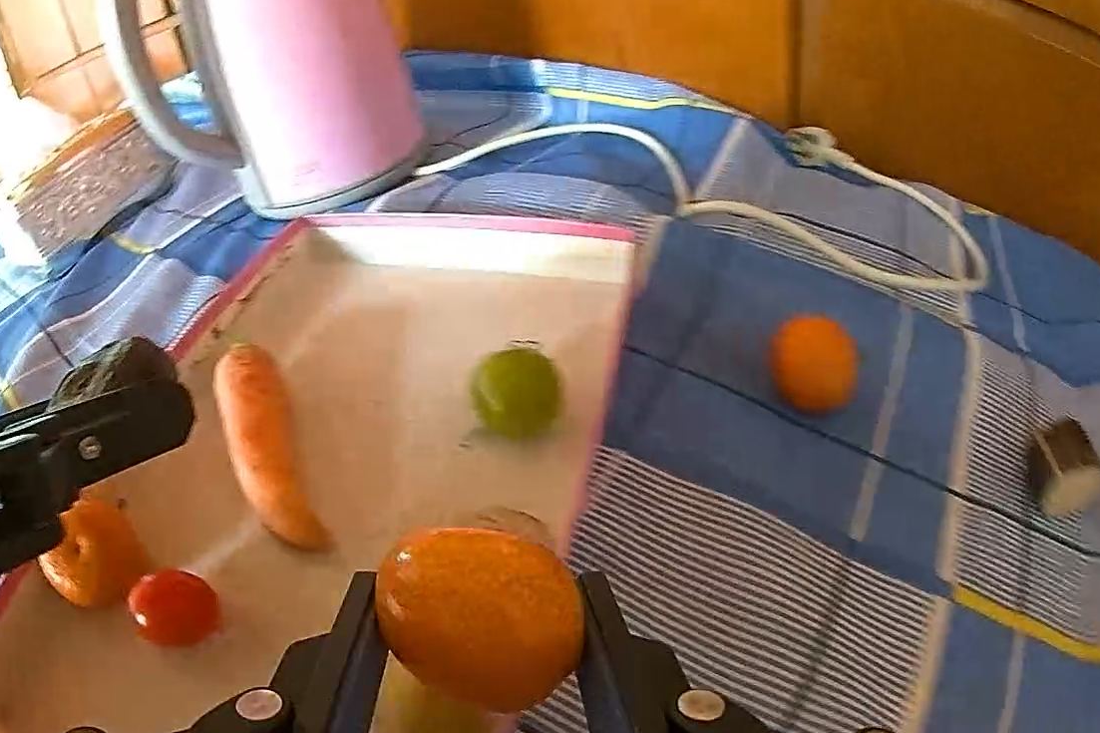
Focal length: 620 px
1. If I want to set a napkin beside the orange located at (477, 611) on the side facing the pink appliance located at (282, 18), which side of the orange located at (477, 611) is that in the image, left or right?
left
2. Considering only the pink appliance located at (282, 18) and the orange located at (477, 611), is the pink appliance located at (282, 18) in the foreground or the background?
the background
